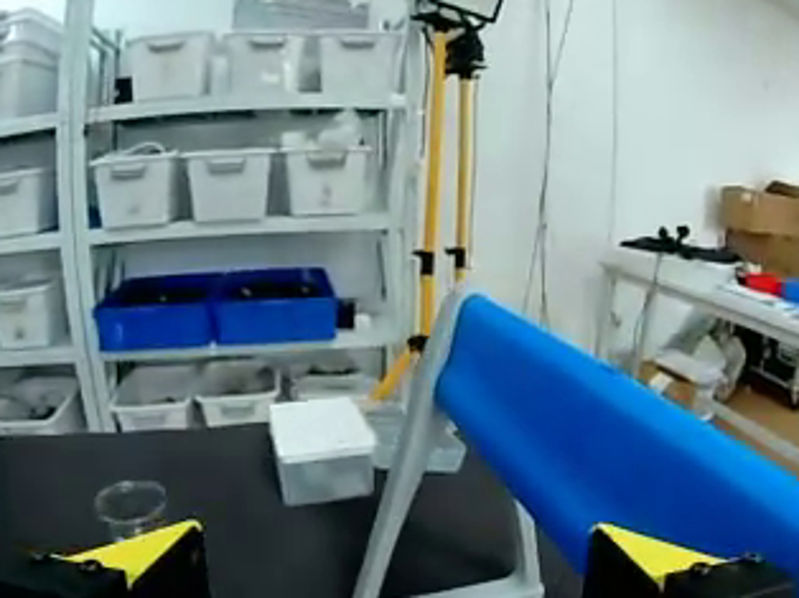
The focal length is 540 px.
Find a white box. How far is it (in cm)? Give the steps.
Location: (324, 441)
Opposite edges: (274, 458), (375, 442)
Apparent span = sqrt((375 - 274)^2 + (458 - 442)^2) = 102 px
True span ≈ 10.7 cm
Distance = focal length * true span / apparent span = 540 * 10.7 / 102 = 56.6 cm
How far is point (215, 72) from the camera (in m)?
1.692
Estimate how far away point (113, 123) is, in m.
1.783
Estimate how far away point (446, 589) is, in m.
0.433
